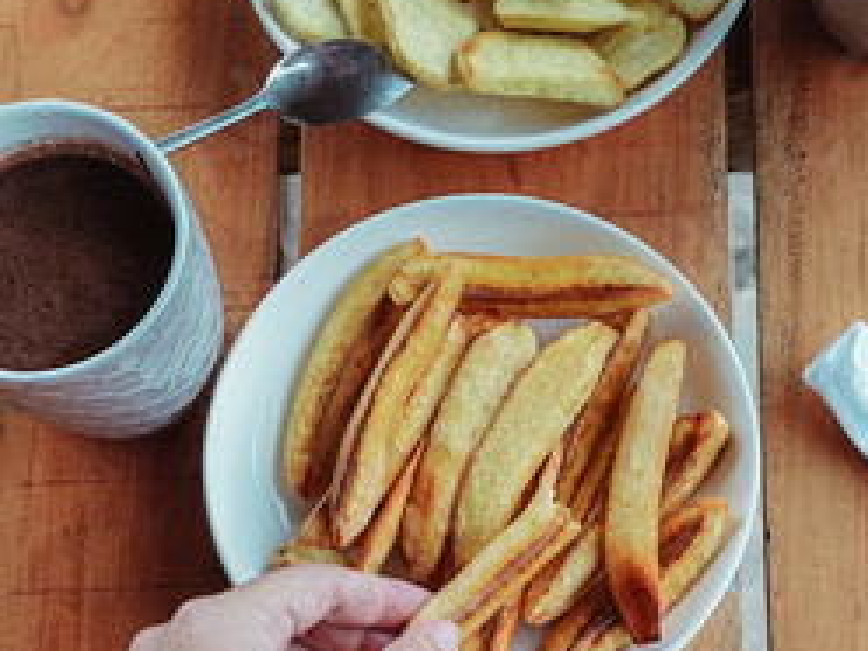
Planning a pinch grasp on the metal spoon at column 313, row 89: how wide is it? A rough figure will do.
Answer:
1 in
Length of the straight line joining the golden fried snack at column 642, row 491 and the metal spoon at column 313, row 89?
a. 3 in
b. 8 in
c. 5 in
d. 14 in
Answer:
b
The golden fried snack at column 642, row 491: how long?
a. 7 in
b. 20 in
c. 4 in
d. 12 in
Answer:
c
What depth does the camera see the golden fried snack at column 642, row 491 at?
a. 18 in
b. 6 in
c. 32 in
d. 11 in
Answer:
c
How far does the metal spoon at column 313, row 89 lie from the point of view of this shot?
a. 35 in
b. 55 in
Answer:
a
